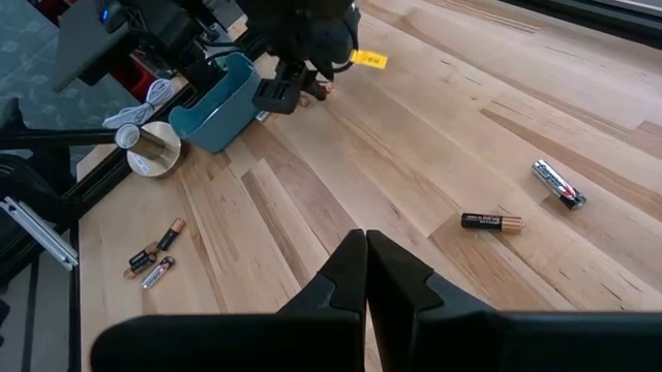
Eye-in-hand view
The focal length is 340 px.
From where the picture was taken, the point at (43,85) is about 172.0 cm away.
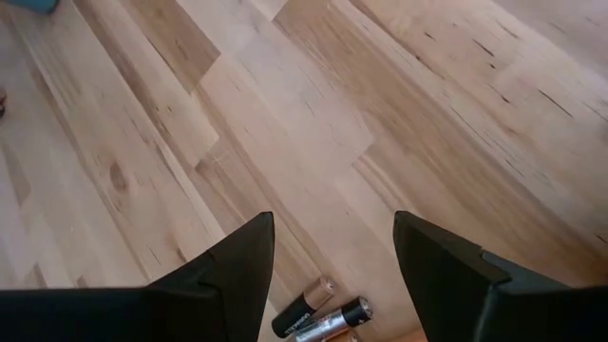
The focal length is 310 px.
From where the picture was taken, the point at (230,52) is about 23.7 cm away.
